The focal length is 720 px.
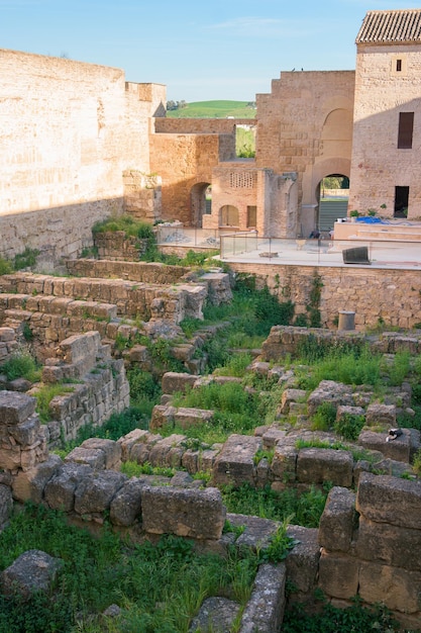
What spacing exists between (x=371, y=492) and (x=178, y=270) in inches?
591

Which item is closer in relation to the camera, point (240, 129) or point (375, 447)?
point (375, 447)

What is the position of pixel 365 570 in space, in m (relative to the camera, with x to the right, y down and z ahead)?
(1.31, 2.14, 6.05)

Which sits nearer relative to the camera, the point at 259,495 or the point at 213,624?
the point at 213,624

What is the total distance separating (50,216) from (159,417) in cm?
1267

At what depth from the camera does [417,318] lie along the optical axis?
19.6 meters

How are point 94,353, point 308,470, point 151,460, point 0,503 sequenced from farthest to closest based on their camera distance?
point 94,353 → point 151,460 → point 308,470 → point 0,503

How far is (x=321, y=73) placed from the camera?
28.2 meters

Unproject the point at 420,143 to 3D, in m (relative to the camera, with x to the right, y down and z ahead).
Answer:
(7.64, -6.30, 26.16)

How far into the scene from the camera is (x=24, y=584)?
6.00 metres

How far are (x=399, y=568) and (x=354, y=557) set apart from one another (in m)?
0.37

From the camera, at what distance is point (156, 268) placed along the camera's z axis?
20812mm

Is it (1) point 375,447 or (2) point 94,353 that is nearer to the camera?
(1) point 375,447

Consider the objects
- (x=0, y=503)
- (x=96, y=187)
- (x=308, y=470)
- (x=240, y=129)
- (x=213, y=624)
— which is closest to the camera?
(x=213, y=624)

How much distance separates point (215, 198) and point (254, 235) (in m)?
3.24

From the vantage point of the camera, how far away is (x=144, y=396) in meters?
14.2

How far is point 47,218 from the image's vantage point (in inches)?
886

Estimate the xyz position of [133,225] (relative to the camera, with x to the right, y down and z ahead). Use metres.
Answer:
(-2.72, -3.20, 25.44)

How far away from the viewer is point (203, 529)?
639 centimetres

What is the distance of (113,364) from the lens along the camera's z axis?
43.4 feet

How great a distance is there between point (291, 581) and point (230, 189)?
22.7 metres

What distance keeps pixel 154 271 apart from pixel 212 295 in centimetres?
242

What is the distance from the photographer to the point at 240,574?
233 inches
